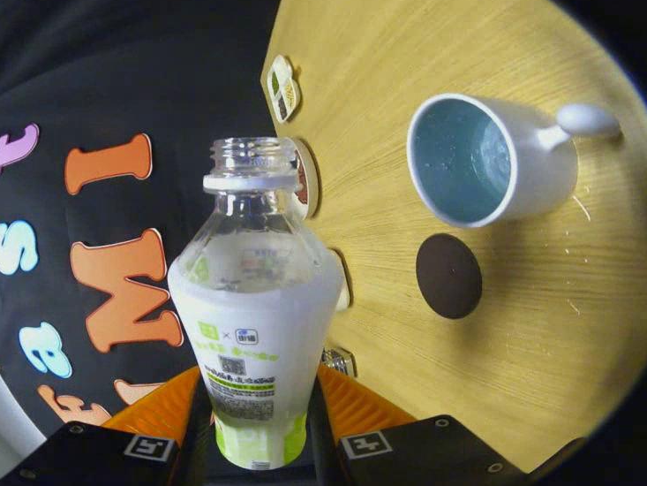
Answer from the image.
From the viewpoint of this photo, the black booth wall at (109, 76) is sixty-four centimetres away.
The white cup at (482, 159) has a depth from the camera of nineteen centimetres.
Seen from the camera, the plastic bottle at (255, 306) lies at a depth of seven centimetres.
The segment joining the white cup at (482, 159) and the plastic bottle at (255, 306) has a length of twenty-one centimetres.
The point at (18, 254) has a depth from the camera of fifty-three centimetres.
Of the round dark brown coaster at (447, 277) and the point at (41, 227), the one sitting further away is the point at (41, 227).
distance from the black booth wall at (109, 76) to the round dark brown coaster at (447, 277) is roughly one hundred seventeen centimetres
The front-to-back separation from the point at (357, 95) back to the point at (388, 360) is eight centimetres.
